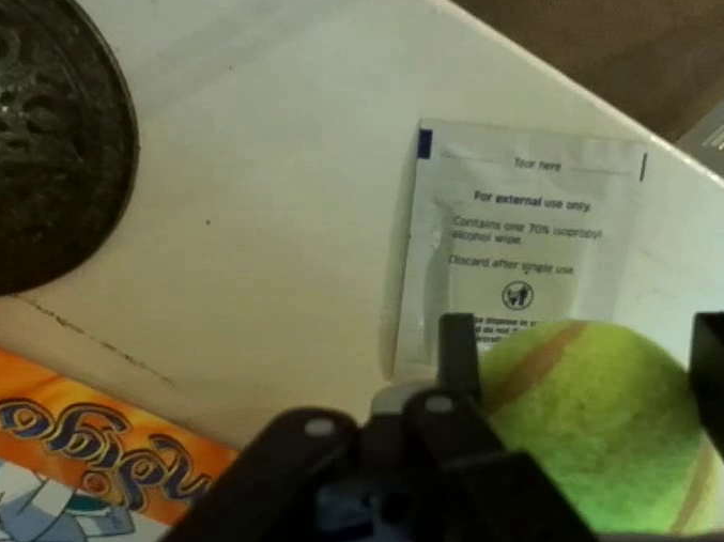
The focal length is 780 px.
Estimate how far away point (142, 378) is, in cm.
22.7
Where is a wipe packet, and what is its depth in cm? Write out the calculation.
Pixel: (524, 192)
Opposite edges: (407, 249), (620, 271)
Size in pixels = √((620 - 407)² + (271 - 249)²) = 214 px
True size ≈ 6.2 cm
Distance from the camera = focal length · true size / size in pixels = 780 · 6.2 / 214 = 22.6 cm
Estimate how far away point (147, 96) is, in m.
0.199
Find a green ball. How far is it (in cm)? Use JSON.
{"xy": [586, 396], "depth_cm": 15.6}
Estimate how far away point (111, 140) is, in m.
0.199
